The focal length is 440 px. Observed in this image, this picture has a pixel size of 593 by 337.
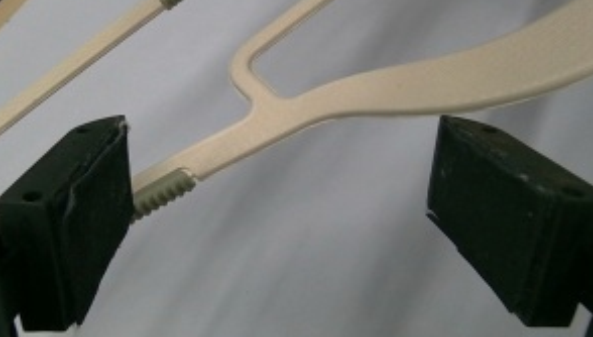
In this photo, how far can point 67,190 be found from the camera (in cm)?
7.1

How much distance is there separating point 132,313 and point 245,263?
5.5 cm

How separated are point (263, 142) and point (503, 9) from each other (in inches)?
6.52

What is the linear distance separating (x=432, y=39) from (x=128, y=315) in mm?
191

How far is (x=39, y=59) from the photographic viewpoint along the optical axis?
1.023 feet

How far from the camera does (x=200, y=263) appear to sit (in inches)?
7.51

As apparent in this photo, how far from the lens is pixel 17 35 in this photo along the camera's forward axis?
342 mm

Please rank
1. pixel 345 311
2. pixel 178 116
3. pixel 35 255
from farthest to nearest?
pixel 178 116
pixel 345 311
pixel 35 255

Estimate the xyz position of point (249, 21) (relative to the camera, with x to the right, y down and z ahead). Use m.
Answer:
(-0.030, -0.091, 0.264)

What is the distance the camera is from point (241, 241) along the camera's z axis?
0.191 meters

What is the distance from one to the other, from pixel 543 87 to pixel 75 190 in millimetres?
94

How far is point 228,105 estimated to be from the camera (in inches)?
9.15

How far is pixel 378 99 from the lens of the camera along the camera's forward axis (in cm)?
10.5

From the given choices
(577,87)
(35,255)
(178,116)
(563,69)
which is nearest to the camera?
(35,255)

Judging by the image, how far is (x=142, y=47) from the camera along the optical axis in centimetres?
28.2

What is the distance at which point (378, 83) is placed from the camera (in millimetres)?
106

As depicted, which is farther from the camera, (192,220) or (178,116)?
(178,116)

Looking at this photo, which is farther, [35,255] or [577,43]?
[577,43]

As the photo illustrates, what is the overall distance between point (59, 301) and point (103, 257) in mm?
14

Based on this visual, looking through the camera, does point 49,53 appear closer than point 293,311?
No

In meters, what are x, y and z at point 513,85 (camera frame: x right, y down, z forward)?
(0.045, -0.017, 0.096)

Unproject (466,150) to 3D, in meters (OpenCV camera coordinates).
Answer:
(0.033, -0.004, 0.090)

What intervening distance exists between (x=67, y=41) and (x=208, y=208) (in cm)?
20.8
